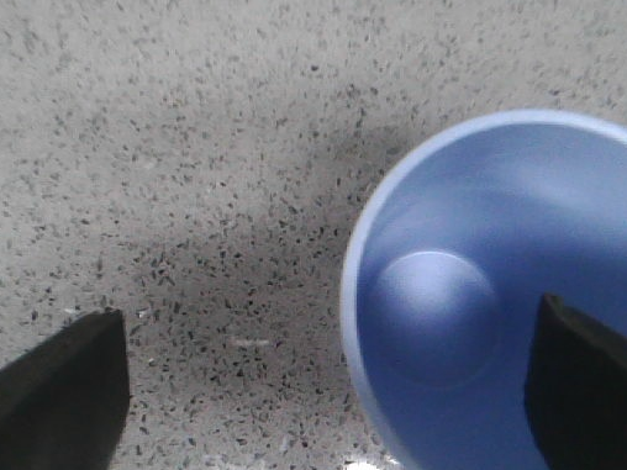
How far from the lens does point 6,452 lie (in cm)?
7.2

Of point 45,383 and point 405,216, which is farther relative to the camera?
point 405,216

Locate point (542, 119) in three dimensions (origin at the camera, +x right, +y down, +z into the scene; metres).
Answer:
(0.045, -0.023, 0.117)

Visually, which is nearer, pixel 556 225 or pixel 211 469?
pixel 556 225

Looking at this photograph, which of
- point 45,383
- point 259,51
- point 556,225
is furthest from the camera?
point 259,51

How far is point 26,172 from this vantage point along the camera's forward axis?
0.218m

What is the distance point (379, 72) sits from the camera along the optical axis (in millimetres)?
228

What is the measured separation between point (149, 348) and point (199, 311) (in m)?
0.020

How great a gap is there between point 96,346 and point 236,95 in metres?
0.147

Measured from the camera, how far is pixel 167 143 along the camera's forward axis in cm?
22.1

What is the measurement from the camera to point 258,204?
0.716 feet

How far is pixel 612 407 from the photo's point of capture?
0.085 meters

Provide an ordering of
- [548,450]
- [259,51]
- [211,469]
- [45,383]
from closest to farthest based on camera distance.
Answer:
[45,383], [548,450], [211,469], [259,51]

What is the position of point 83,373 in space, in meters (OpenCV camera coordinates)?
(-0.033, 0.020, 0.090)

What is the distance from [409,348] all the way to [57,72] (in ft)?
0.532

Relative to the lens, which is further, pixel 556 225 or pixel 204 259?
pixel 204 259

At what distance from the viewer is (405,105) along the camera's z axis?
226mm

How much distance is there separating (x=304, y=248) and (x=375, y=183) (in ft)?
0.117

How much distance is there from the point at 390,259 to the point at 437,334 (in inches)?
1.21

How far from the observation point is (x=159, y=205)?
21.7cm

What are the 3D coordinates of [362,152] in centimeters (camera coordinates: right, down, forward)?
(1.8, -3.1, 22.2)

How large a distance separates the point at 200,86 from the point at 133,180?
0.043 metres

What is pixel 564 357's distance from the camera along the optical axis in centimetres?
9.6
